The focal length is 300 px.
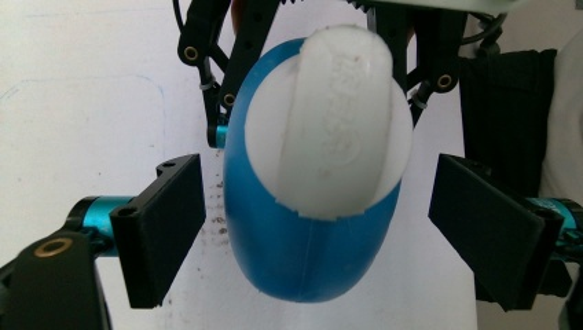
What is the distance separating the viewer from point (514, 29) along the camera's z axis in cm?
86.6

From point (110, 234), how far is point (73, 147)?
0.968ft

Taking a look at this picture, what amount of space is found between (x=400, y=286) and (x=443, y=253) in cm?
5.2

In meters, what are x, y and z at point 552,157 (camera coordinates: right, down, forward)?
(0.324, -0.010, 0.368)

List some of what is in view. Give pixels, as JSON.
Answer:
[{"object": "blue bottle", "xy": [310, 234]}]

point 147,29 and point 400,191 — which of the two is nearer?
point 400,191

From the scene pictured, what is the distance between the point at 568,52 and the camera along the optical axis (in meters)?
0.372

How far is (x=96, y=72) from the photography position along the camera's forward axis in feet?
1.023

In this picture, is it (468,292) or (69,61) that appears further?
(69,61)

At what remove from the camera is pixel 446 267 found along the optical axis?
28.6 cm

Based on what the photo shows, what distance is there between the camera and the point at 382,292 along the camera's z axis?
28.6 centimetres

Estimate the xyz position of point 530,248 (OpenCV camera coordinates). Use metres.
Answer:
(0.054, 0.019, 0.067)

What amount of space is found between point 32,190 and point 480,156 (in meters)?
0.534

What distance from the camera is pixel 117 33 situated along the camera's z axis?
0.314 m

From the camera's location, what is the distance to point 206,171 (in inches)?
11.82

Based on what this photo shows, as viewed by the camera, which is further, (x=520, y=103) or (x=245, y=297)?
(x=520, y=103)

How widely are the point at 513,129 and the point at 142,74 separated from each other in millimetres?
456

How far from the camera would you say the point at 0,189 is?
0.306 metres
